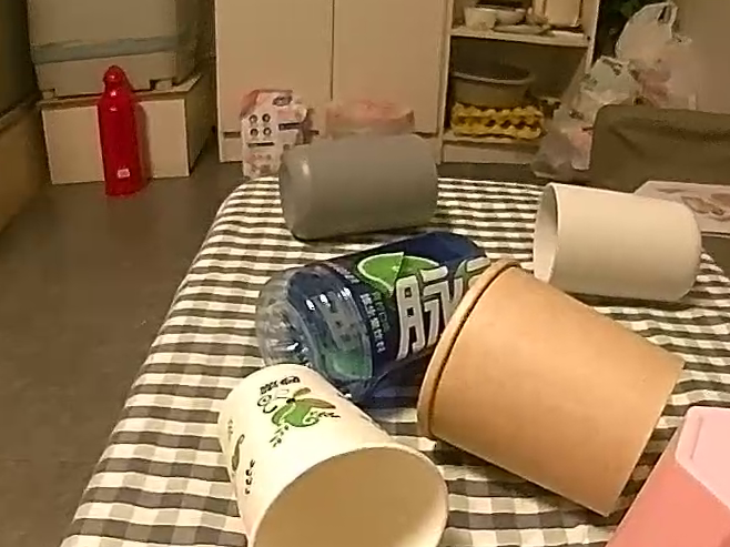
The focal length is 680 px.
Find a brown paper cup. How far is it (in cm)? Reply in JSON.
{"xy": [547, 385], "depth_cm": 24.8}
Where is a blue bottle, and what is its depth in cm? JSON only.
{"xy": [369, 307], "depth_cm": 29.5}
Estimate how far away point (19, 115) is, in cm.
170.4
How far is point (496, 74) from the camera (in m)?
2.095
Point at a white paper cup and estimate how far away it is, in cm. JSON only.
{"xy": [331, 490], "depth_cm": 21.3}
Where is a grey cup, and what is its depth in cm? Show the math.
Location: (361, 185)
Endpoints: (279, 195), (437, 179)
Apparent size = √((437 - 279)² + (195 - 179)²) = 159 px
True size ≈ 11.1 cm
Depth = focal length · true size / apparent size = 680 · 11.1 / 159 = 47.5 cm
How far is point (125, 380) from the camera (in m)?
1.168
